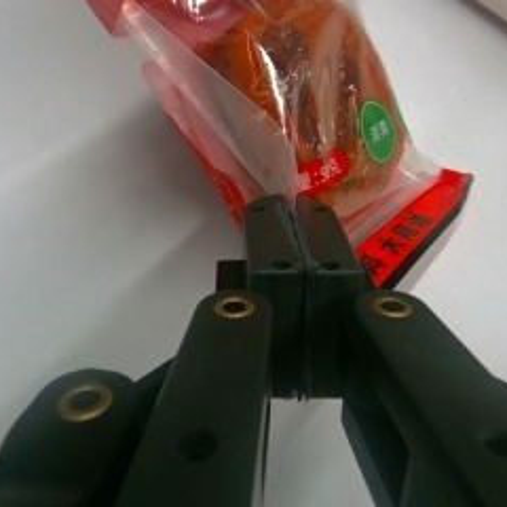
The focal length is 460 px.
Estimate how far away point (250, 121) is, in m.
0.106
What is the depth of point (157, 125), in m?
0.145
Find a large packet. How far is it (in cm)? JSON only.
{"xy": [263, 68], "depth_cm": 10.6}
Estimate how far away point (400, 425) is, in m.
0.060
